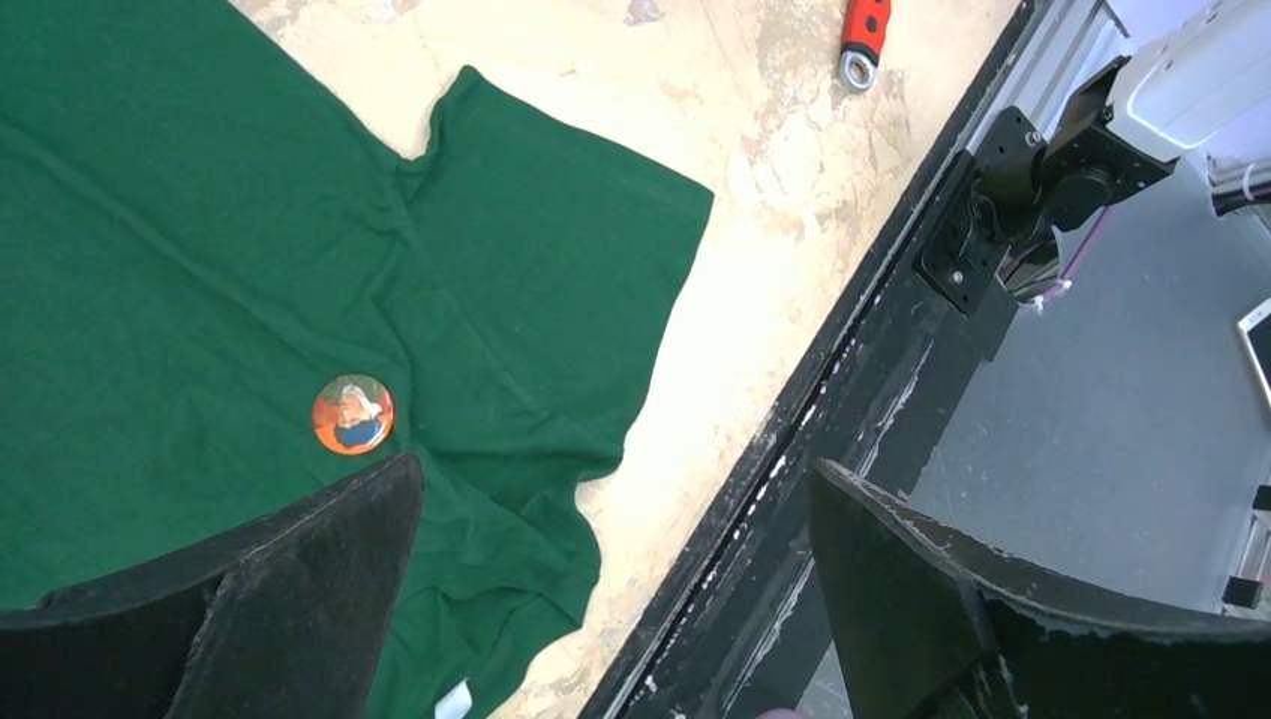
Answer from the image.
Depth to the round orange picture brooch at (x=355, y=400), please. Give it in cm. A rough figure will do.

35 cm

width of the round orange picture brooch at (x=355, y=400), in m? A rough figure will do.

0.04 m

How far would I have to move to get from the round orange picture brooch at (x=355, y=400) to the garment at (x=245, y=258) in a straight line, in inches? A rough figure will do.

4 in

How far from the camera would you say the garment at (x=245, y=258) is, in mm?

342 mm

